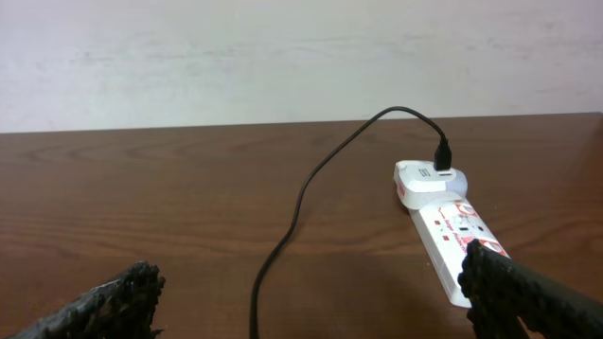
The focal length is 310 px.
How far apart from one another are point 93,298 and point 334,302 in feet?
0.764

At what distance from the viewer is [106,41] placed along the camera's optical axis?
1.793ft

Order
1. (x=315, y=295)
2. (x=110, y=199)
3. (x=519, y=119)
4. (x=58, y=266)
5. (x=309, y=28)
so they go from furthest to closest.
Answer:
1. (x=519, y=119)
2. (x=309, y=28)
3. (x=110, y=199)
4. (x=58, y=266)
5. (x=315, y=295)

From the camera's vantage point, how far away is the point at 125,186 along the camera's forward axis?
449 millimetres

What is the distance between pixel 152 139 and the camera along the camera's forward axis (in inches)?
22.88

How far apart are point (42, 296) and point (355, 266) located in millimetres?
303

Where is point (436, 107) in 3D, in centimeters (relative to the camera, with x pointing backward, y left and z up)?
(-60.4, -26.6, 12.2)

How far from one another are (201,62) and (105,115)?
0.239 metres

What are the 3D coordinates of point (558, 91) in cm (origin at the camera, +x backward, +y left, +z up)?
(-58.3, -48.8, 14.9)

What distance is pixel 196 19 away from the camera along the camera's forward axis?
527 mm

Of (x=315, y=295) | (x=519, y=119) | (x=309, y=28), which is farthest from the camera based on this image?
(x=519, y=119)

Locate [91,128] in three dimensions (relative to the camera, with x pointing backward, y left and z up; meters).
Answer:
(-0.637, 0.443, 0.087)

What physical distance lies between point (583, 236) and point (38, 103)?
0.904 metres

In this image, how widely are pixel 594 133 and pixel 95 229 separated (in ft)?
2.572

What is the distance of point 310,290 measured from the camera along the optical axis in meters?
0.284

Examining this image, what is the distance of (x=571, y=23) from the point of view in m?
0.523

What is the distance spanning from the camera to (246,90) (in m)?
0.592

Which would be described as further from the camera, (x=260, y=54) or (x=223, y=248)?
(x=260, y=54)

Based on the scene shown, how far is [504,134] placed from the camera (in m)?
0.540

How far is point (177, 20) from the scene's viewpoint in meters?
0.528

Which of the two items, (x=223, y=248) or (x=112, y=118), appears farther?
(x=112, y=118)

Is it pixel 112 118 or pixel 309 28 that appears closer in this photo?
pixel 309 28

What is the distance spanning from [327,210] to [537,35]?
498mm
